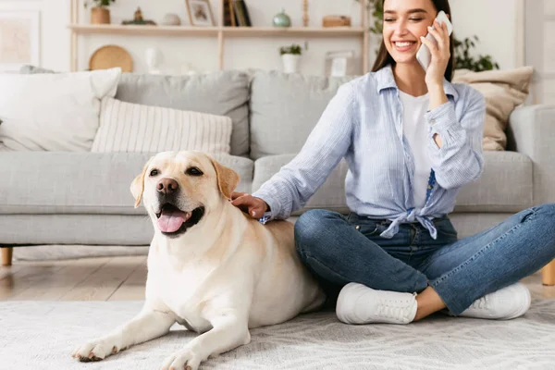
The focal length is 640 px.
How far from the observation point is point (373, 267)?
1.65m

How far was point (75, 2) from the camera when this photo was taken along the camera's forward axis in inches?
199

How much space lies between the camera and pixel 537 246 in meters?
1.63

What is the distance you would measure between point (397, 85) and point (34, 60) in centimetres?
399

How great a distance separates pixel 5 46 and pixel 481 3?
375 cm

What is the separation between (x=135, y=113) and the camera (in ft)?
9.21

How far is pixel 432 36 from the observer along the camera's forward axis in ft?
5.73

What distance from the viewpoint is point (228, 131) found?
288 cm

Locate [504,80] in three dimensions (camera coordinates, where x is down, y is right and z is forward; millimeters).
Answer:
(-494, 1068, 3021)

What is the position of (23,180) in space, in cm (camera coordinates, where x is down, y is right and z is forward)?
(-2, -92, 232)

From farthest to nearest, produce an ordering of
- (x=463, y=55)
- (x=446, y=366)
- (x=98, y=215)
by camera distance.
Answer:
1. (x=463, y=55)
2. (x=98, y=215)
3. (x=446, y=366)

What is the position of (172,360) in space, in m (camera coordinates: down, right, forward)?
(0.33, -0.20, 1.21)

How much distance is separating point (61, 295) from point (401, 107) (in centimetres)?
134

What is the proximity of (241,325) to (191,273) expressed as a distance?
170 millimetres

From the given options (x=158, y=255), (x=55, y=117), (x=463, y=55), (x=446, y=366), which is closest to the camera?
(x=446, y=366)

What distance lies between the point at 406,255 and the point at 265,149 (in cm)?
128

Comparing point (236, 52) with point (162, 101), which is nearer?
point (162, 101)

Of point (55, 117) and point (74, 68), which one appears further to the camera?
point (74, 68)

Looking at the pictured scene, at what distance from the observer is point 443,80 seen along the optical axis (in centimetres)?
186

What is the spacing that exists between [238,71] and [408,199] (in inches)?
63.4

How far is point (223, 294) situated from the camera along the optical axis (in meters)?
1.44

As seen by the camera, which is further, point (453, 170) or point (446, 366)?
point (453, 170)

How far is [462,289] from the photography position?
1.66 metres
